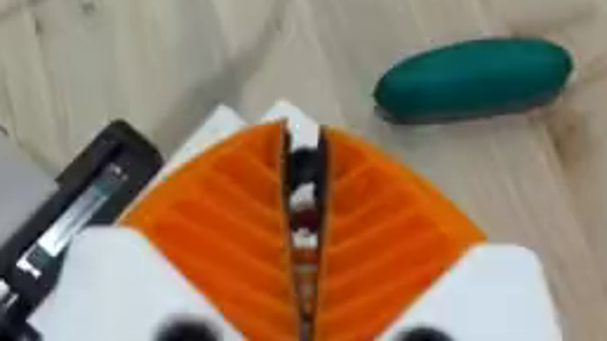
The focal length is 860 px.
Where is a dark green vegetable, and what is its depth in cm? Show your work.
Position in the image: (474, 78)
Endpoints: (374, 91), (573, 67)
Apparent size = √((573 - 374)² + (91 - 67)²) = 200 px
Physical size ≈ 9.2 cm
Depth = focal length · physical size / apparent size = 860 · 9.2 / 200 = 39.6 cm
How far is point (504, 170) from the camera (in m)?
0.413
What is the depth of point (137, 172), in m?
0.218
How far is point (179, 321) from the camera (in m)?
0.121
